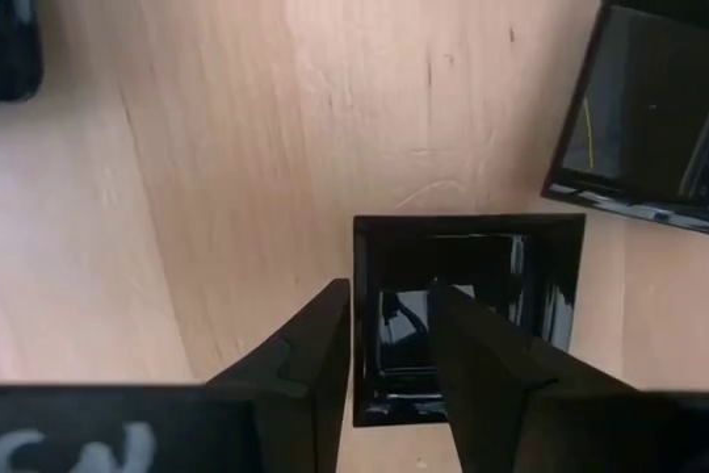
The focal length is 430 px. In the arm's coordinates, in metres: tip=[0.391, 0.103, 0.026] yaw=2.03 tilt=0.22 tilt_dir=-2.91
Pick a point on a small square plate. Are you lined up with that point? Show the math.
Small square plate: at (531, 283)
Spot straight below the gripper: (387, 295)
Offset right in the picture ≈ 0.043 m
Offset up in the picture ≈ 0.003 m
Picture right, in the arm's axes = (cos(yaw), sin(yaw)) = (cos(2.03), sin(2.03)) = (-0.443, 0.896)
Picture up, in the arm's axes = (-sin(yaw), cos(yaw)) = (-0.896, -0.443)
Move = offset right * picture right + offset up * picture up = 0.043 * (-0.443, 0.896) + 0.003 * (-0.896, -0.443) = (-0.022, 0.037) m
Target = tip + move = (0.391, 0.103) + (-0.022, 0.037) = (0.369, 0.140) m
Distance to move = sqrt((-0.022)^2 + 0.037^2) = 0.043 m
Lined up (within 0.02 m)? 0.043 >= 0.02, so no
